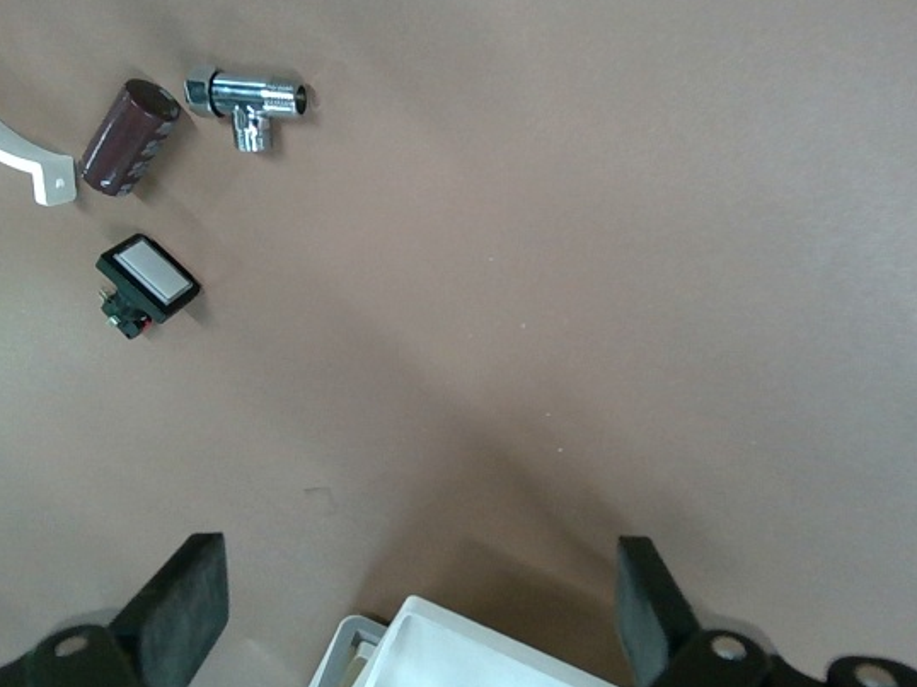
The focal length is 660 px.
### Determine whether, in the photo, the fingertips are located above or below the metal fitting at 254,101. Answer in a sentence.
In the photo, the fingertips are below the metal fitting at 254,101.

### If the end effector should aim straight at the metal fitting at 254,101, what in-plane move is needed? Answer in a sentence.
To aim the arm at the metal fitting at 254,101, jog it 9.3 centimeters to the left and 15.7 centimeters up.

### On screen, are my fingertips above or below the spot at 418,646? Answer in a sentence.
The fingertips appear above the spot at 418,646 in the image.

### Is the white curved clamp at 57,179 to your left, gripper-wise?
Yes

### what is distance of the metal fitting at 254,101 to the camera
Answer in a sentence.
Looking through the camera, the metal fitting at 254,101 is about 32.7 centimeters away.

